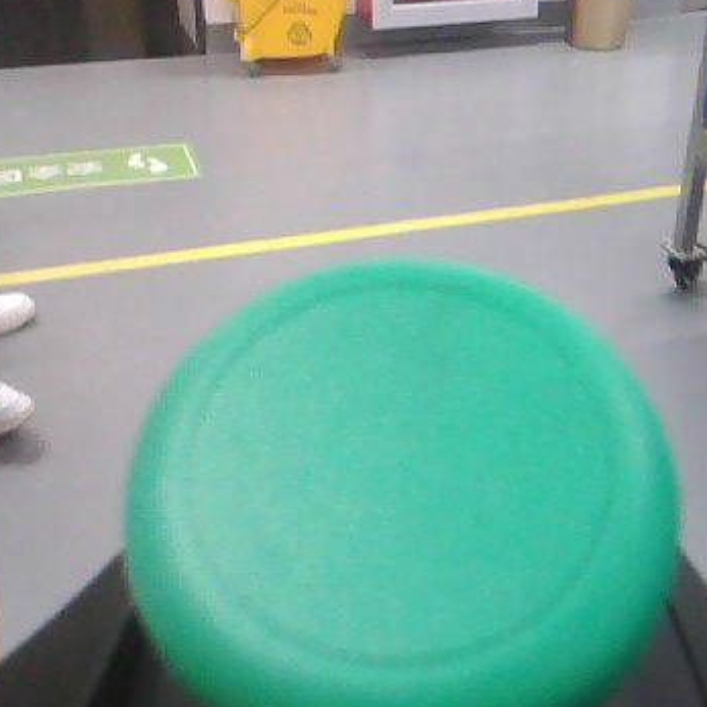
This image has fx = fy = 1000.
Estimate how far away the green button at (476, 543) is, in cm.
7.8
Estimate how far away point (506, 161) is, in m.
3.030
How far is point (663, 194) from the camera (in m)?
2.819
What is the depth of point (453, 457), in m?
0.078
